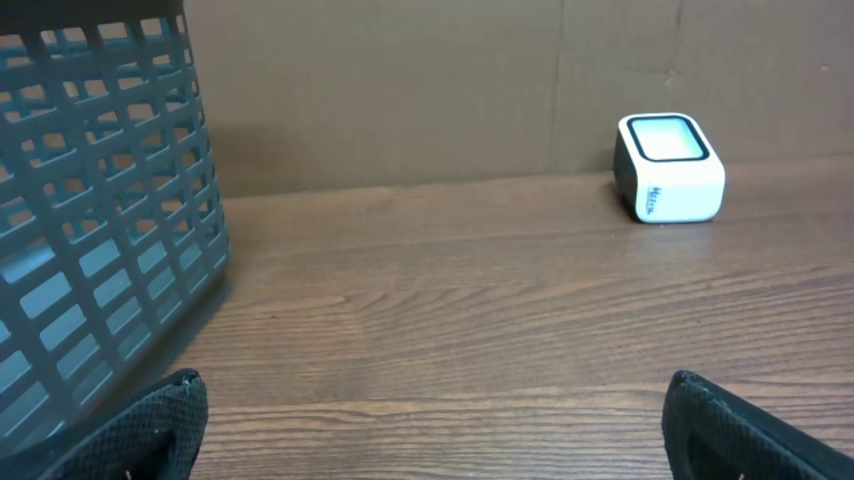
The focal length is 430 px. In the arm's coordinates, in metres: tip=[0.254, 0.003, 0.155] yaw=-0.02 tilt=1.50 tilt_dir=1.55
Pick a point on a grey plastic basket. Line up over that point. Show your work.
Grey plastic basket: at (94, 202)
Going straight down, the gripper lands: below the picture
Offset right in the picture ≈ -0.193 m
Offset up in the picture ≈ 0.158 m
Picture right, in the arm's axes = (cos(yaw), sin(yaw)) = (cos(-0.02), sin(-0.02)) = (1.000, -0.020)
Picture up, in the arm's axes = (-sin(yaw), cos(yaw)) = (0.020, 1.000)
Move = offset right · picture right + offset up · picture up = -0.193 · (1.000, -0.020) + 0.158 · (0.020, 1.000) = (-0.190, 0.162) m
Target = tip + move = (0.254, 0.003) + (-0.190, 0.162) = (0.064, 0.165) m
Distance to move = √((-0.190)² + 0.162²) = 0.250 m
Lined up already (within 0.02 m)? 0.250 ≥ 0.02, so no
